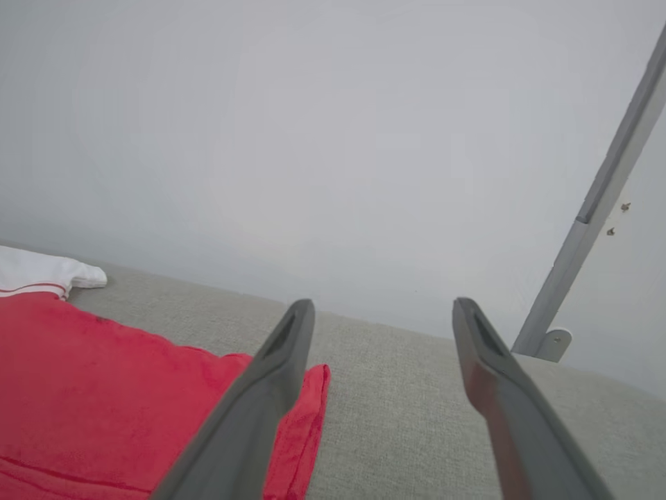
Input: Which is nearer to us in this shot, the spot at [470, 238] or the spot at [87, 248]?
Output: spot at [470, 238]
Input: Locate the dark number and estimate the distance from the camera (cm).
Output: Dark number not found.
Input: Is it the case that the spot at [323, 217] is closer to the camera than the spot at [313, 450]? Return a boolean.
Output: False
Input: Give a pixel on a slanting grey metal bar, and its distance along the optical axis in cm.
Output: [616, 173], 38.8 cm
